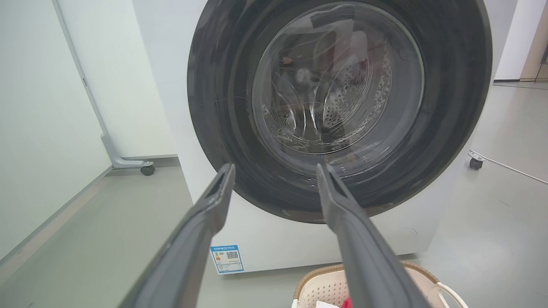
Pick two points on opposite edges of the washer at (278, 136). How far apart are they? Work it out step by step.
Physical size ≈ 55.7 cm
Edges: (173, 136), (470, 136)
Apparent size = 470 − 173 = 297 px
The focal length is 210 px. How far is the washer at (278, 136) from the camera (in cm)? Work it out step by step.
Distance from the camera = focal length × physical size / apparent size = 210 × 55.7 / 297 = 39.4 cm
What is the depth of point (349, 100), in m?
0.406
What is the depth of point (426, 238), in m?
0.574
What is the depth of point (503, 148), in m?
1.157
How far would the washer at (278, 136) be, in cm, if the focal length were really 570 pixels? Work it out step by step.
Distance from the camera = focal length × physical size / apparent size = 570 × 55.7 / 297 = 106.9 cm
